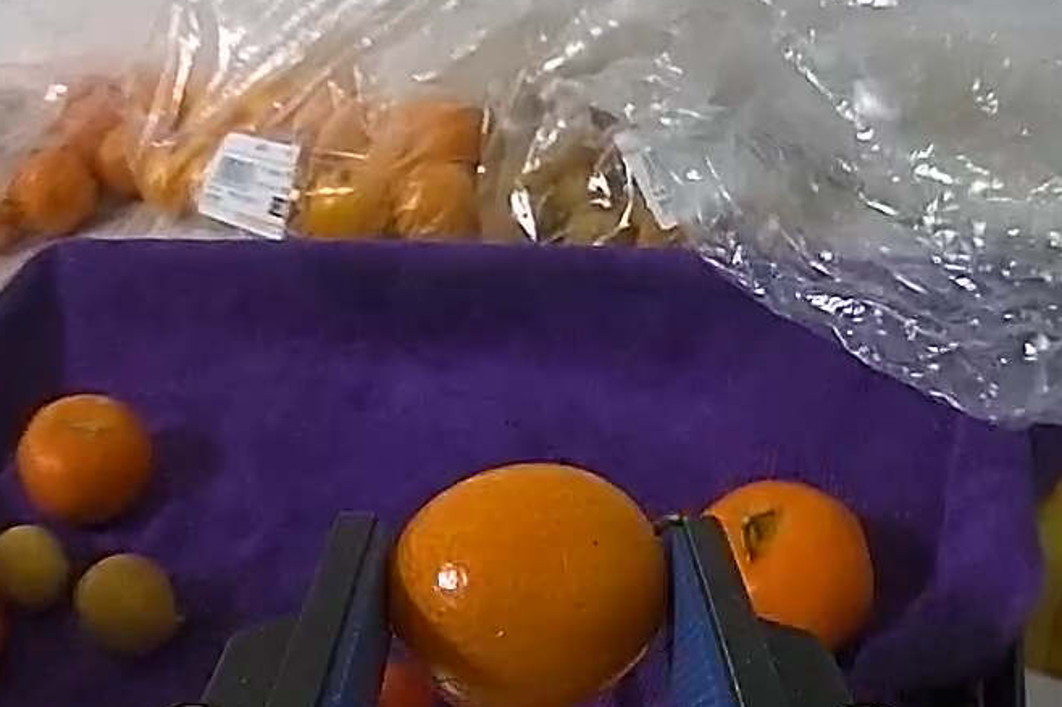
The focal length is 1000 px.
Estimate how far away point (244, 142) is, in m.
0.400
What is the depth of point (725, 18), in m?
0.302
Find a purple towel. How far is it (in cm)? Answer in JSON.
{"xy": [307, 383], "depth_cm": 31.5}
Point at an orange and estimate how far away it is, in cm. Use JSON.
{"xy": [530, 586], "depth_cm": 10.4}
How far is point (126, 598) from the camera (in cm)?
23.0
